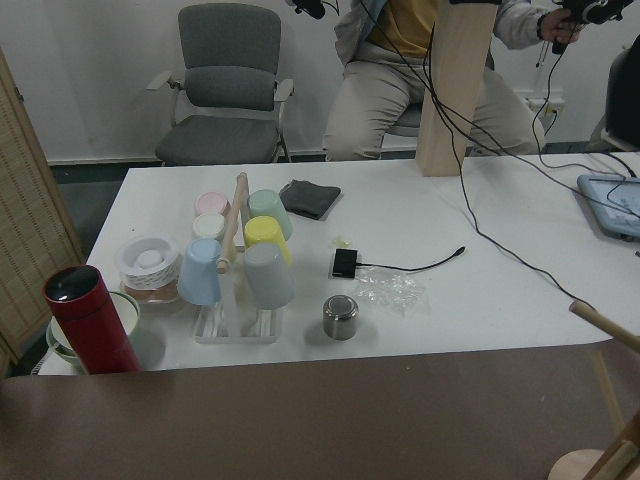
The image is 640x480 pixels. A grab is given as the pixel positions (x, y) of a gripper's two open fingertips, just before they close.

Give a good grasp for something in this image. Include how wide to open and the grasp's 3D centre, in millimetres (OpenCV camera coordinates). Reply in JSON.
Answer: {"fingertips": [[317, 322], [365, 321]], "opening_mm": 66, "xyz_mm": [28, 109, 642]}

